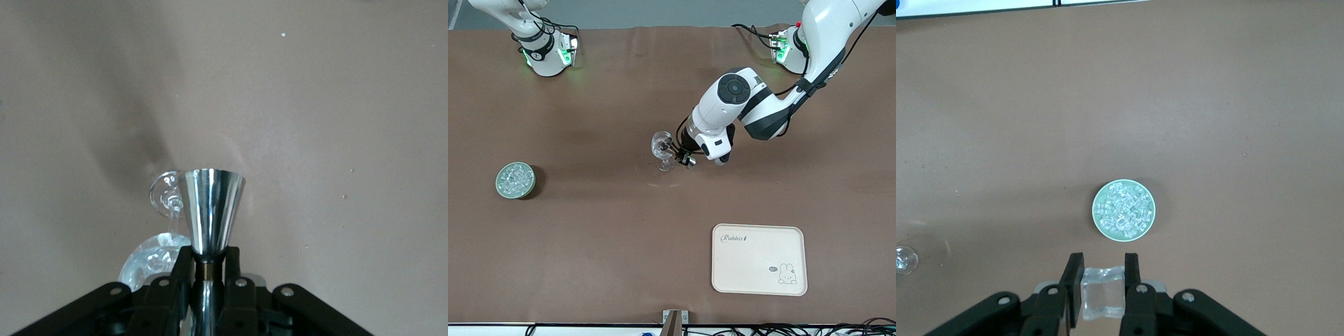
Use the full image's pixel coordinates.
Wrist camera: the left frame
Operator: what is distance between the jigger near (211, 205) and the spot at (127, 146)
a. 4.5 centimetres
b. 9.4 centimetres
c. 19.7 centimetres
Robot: c
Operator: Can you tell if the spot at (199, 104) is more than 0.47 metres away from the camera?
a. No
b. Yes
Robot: a
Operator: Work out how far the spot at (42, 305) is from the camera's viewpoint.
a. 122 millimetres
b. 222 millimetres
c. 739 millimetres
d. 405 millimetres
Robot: d
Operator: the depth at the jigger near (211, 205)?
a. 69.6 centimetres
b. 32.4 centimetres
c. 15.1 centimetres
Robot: c
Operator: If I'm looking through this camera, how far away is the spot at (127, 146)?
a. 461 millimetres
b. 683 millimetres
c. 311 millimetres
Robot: c
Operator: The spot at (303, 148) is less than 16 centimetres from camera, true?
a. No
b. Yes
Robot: a
